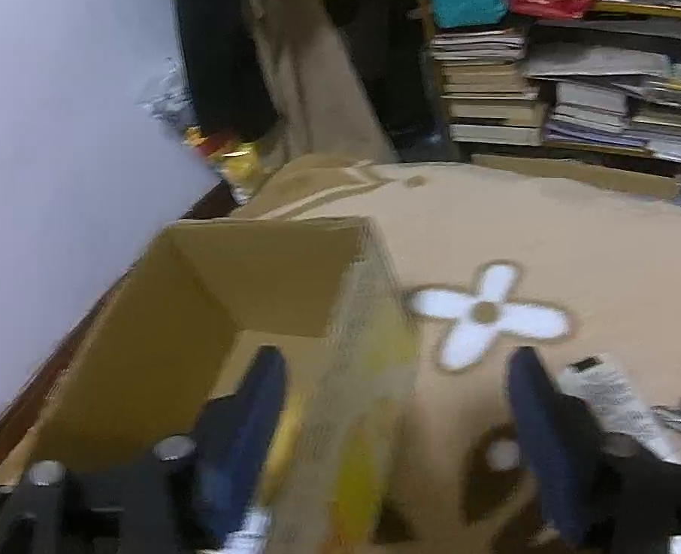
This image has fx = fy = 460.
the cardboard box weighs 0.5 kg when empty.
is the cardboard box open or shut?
it's open at the top.
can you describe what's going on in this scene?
a gripper with two dark fingers is reaching over a tan, flower-patterned cloth with a cardboard box on the left and a white object on the right. behind that there are shelves stacked with books and papers, and a pale wall runs along the left side. the picture is a bit blurry.
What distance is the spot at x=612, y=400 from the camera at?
Approximately 21.4 centimeters.
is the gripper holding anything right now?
no, there's nothing between its fingers.
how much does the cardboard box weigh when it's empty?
0.5 kg
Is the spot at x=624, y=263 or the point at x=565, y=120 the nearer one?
That's the spot at x=624, y=263.
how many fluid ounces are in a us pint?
there are 16 us fluid ounces in a us pint.
